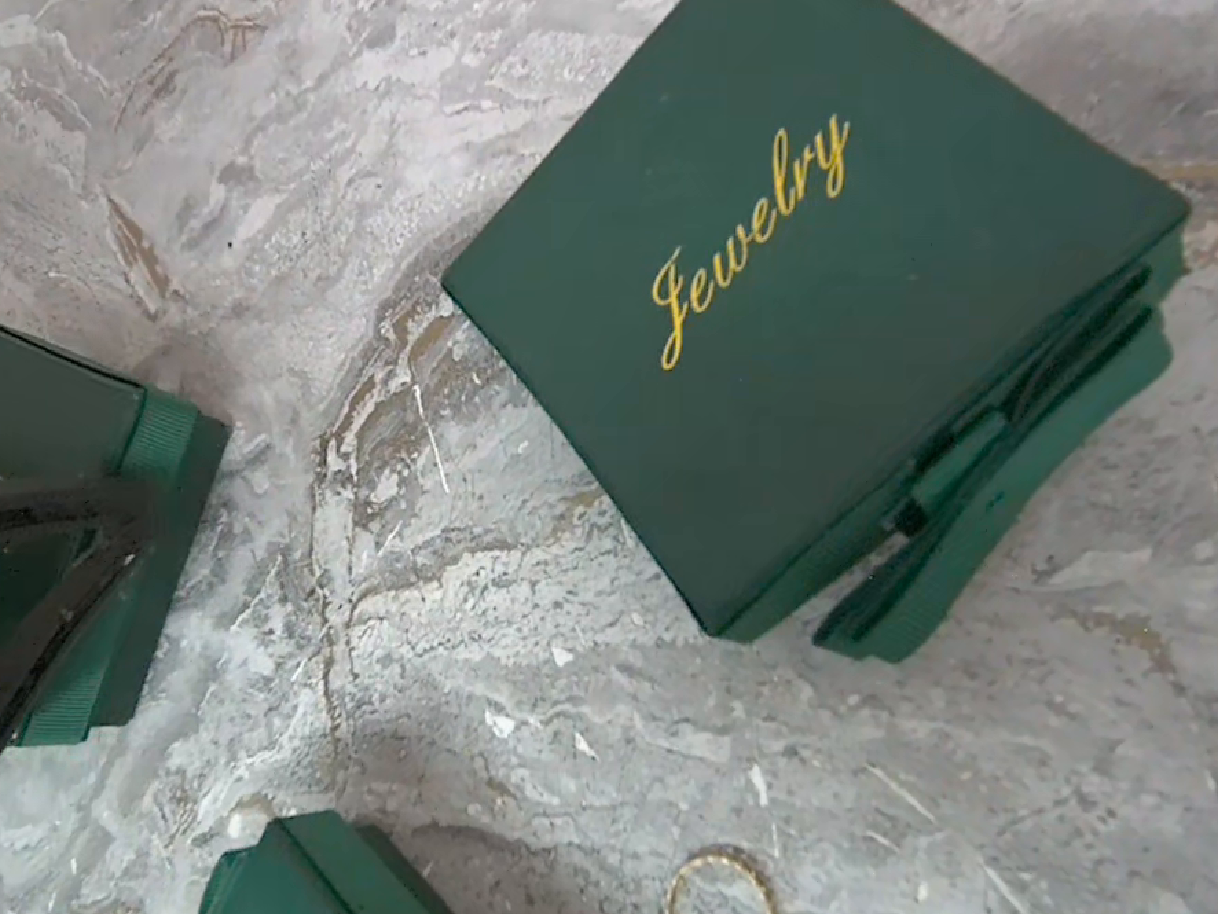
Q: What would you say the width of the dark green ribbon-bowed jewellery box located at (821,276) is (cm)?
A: 9.8 cm
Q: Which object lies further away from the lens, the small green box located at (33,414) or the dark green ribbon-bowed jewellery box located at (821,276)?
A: The small green box
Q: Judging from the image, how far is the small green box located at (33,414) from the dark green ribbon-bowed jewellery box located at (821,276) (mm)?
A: 195 mm
